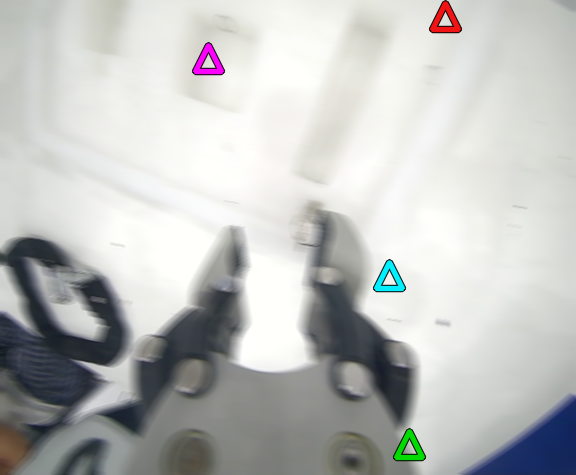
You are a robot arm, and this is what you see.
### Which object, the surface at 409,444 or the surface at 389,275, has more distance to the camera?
surface at 409,444

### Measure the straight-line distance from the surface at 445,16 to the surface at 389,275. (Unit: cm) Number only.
17.8

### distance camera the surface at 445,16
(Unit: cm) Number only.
10.2

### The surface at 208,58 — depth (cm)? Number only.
14.1

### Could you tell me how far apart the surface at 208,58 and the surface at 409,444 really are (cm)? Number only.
46.4

